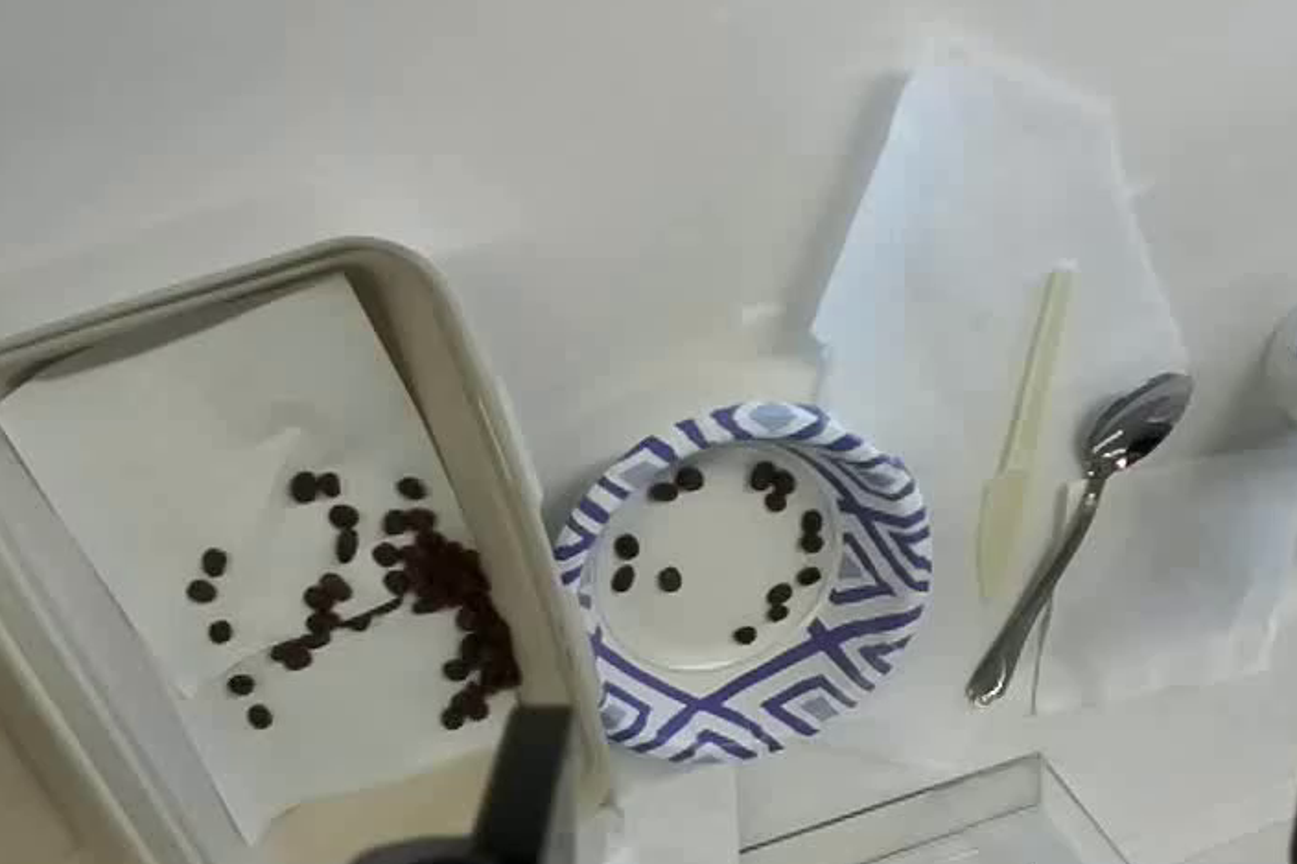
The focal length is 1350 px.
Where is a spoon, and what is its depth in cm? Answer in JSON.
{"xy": [1132, 424], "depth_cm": 53.5}
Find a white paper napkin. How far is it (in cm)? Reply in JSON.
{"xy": [164, 439], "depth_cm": 43.9}
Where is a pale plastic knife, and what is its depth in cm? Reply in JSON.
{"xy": [1016, 467], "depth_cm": 54.4}
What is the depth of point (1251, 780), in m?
0.697
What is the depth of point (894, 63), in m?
0.444
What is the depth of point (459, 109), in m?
0.416
